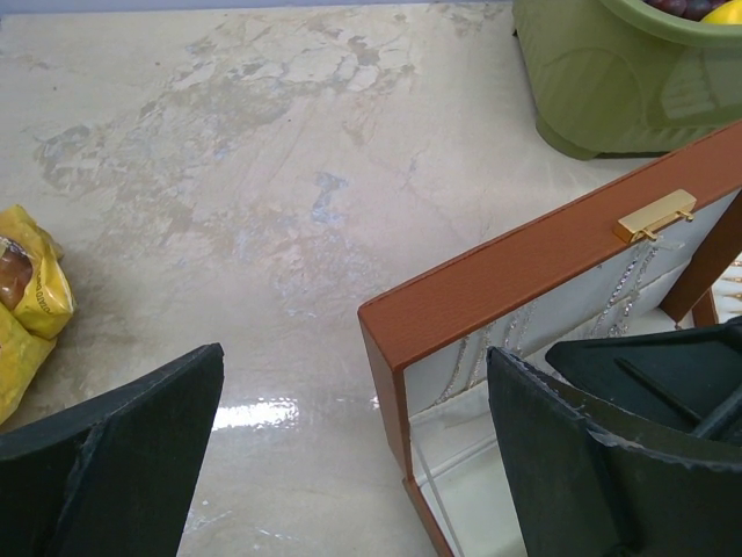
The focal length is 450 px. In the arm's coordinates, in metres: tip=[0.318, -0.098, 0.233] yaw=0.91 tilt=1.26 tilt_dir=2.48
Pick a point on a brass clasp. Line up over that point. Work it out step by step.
Brass clasp: pixel (655, 214)
Going straight down, the gripper lands at: (358, 430)
Offset right in the image ≈ 0.113 m
Offset up in the image ≈ 0.055 m
Image right, in the arm's axes = (cos(yaw), sin(yaw)) = (cos(0.91), sin(0.91)) = (0.614, 0.790)
Image up, in the arm's axes = (-sin(yaw), cos(yaw)) = (-0.790, 0.614)
Move = offset right · image right + offset up · image up = 0.113 · (0.614, 0.790) + 0.055 · (-0.790, 0.614) = (0.026, 0.123) m
Target = tip + move = (0.318, -0.098) + (0.026, 0.123) = (0.344, 0.025) m
Distance to move = √(0.026² + 0.123²) = 0.126 m
Lined up before the move (within 0.02 m)? 0.126 ≥ 0.02, so no
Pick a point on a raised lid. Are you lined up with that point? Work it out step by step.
Raised lid: pixel (521, 261)
Going straight down, the gripper lands at: (358, 430)
Offset right in the image ≈ 0.062 m
Offset up in the image ≈ 0.038 m
Image right, in the arm's axes = (cos(yaw), sin(yaw)) = (cos(0.91), sin(0.91)) = (0.614, 0.790)
Image up, in the arm's axes = (-sin(yaw), cos(yaw)) = (-0.790, 0.614)
Move = offset right · image right + offset up · image up = 0.062 · (0.614, 0.790) + 0.038 · (-0.790, 0.614) = (0.008, 0.072) m
Target = tip + move = (0.318, -0.098) + (0.008, 0.072) = (0.326, -0.026) m
Distance to move = √(0.008² + 0.072²) = 0.072 m
Lined up (within 0.02 m)? 0.072 ≥ 0.02, so no
